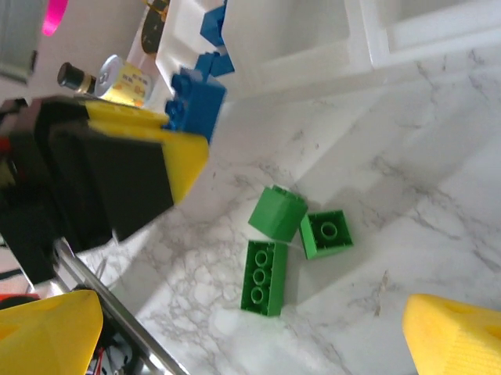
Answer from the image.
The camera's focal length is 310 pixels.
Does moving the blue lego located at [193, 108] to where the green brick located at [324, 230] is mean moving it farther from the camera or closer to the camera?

farther

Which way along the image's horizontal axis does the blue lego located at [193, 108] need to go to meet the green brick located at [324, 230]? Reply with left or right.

right

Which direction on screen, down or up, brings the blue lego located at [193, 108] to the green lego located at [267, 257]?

down

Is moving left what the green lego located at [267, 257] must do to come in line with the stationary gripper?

Yes

